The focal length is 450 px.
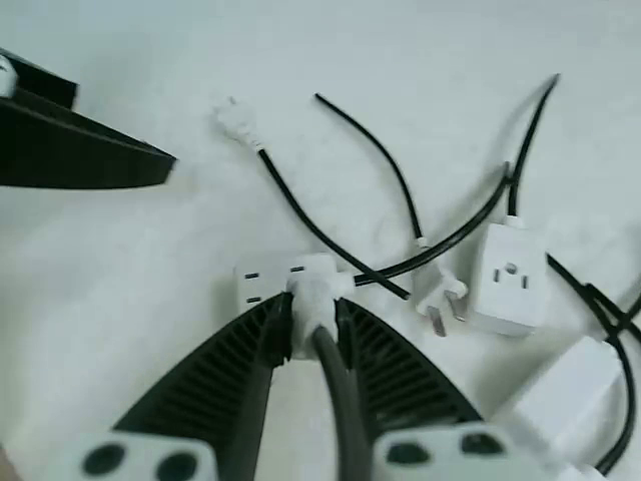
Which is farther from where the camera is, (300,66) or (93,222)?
(300,66)

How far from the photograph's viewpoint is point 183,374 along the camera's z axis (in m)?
0.09

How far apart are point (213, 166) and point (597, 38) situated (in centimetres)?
27.0

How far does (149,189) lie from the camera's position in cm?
27.4

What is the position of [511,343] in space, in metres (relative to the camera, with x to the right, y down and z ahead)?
(0.090, 0.050, 0.209)

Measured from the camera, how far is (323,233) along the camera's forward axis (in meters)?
0.24

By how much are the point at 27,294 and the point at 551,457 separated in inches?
10.09

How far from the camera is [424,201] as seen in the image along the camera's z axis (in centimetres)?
25.3

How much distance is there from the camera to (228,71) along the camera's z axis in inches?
12.92

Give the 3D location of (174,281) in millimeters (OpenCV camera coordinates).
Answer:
(-74, 25, 240)

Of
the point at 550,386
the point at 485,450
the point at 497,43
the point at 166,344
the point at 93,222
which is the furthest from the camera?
the point at 497,43

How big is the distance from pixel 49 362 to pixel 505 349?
0.22 meters

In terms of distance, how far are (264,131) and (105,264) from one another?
0.12 meters

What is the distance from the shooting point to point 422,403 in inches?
3.41

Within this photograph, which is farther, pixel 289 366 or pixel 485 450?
pixel 289 366

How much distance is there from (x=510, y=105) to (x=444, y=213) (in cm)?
9.3

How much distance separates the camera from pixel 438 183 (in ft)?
0.85

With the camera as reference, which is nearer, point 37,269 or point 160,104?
point 37,269

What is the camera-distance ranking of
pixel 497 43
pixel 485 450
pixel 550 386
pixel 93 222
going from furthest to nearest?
pixel 497 43
pixel 93 222
pixel 550 386
pixel 485 450

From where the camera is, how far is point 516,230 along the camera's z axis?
0.727ft

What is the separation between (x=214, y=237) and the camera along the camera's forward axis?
0.827 ft

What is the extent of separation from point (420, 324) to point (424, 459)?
0.15 metres

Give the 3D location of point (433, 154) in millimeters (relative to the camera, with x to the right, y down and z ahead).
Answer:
(70, -47, 270)
